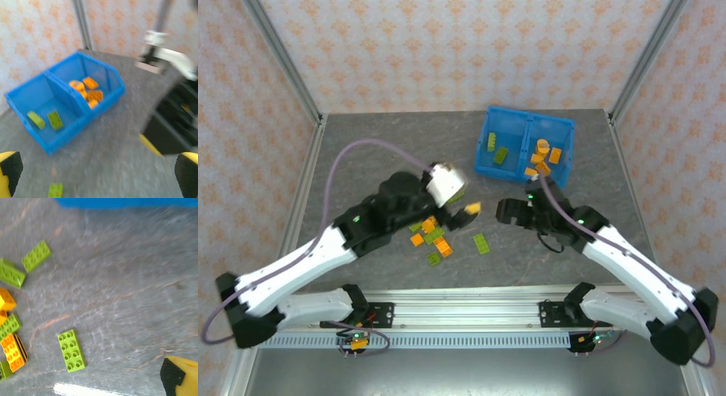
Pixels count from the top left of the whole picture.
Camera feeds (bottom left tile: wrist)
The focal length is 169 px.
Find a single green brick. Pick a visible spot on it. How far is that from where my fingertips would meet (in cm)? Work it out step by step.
Where the fingertips would meet: at (80, 363), depth: about 9.3 cm
Single green brick: at (72, 350), depth: about 27.5 cm
Ahead = object depth - fingertip depth = 27.5 - 9.3 = 18.2 cm
Right of the fingertips: about -1.2 cm
Down from the fingertips: about 4.7 cm
Total distance = sqrt(ahead^2 + right^2 + down^2) = sqrt(18.2^2 + (-1.2)^2 + 4.7^2) = 18.8 cm
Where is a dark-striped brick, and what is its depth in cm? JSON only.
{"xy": [20, 349], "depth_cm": 31.5}
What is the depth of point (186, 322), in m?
0.224
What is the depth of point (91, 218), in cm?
30.4
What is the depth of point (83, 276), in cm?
29.5
